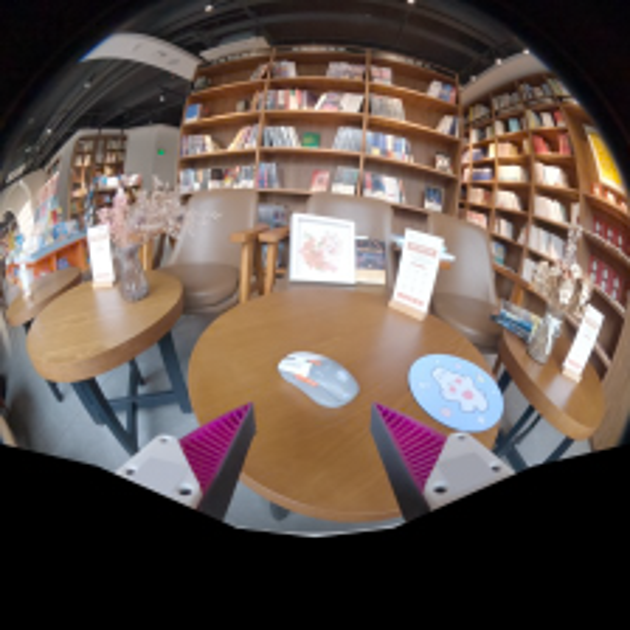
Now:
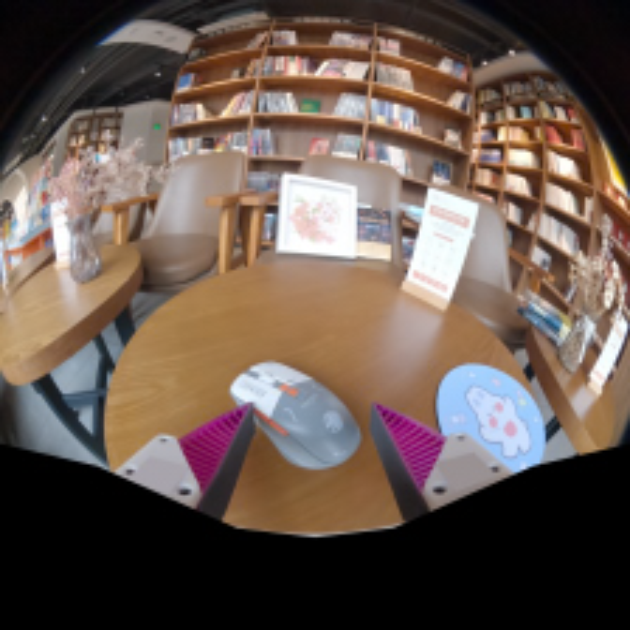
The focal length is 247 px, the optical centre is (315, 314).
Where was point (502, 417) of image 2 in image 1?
[460, 387]
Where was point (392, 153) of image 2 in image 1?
[387, 183]
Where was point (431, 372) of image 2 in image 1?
[406, 359]
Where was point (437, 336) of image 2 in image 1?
[413, 337]
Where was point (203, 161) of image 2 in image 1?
[221, 198]
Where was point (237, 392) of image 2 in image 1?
[284, 366]
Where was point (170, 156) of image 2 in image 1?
[181, 186]
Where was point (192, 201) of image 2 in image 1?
[211, 233]
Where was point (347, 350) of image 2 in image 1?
[348, 345]
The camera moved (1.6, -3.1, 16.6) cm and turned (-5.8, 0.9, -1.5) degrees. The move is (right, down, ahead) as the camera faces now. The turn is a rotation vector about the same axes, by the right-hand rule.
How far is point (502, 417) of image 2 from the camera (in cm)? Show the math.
In image 1: (460, 387)
Lens distortion: too large to triangulate
Depth by eye ≈ 21.8 cm
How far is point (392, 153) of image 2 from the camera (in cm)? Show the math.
In image 1: (387, 183)
Lens distortion: too large to triangulate
Depth by eye ≈ 146.4 cm
